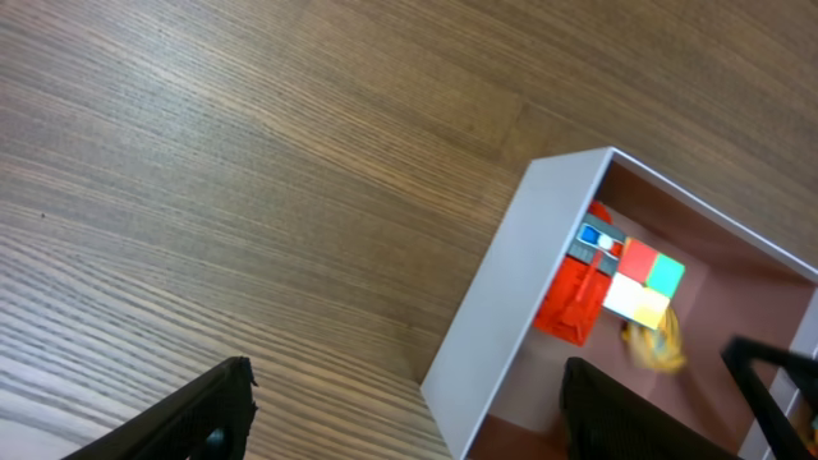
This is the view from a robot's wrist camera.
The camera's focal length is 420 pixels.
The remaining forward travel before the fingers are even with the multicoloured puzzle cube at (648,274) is 16.3 centimetres.
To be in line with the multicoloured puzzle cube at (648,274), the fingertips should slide 15.9 centimetres right.
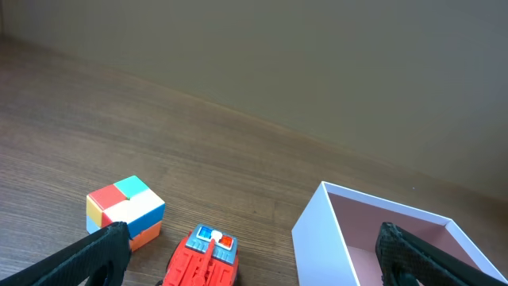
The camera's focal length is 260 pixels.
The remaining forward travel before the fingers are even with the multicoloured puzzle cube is 11.5 centimetres.
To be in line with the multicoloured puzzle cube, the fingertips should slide 11.8 centimetres left.
